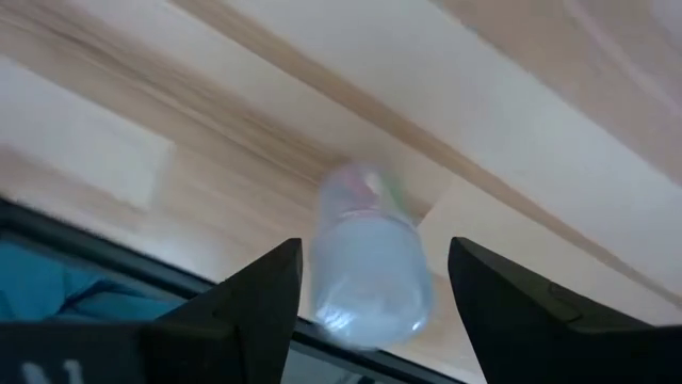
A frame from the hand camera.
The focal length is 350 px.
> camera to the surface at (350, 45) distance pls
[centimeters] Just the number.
11.9
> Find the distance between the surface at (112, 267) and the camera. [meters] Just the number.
0.149
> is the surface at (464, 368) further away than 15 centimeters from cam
yes
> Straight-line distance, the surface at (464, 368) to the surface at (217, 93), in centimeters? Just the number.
20.6
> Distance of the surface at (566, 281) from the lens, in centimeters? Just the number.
18.1
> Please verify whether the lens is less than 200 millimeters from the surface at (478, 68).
yes
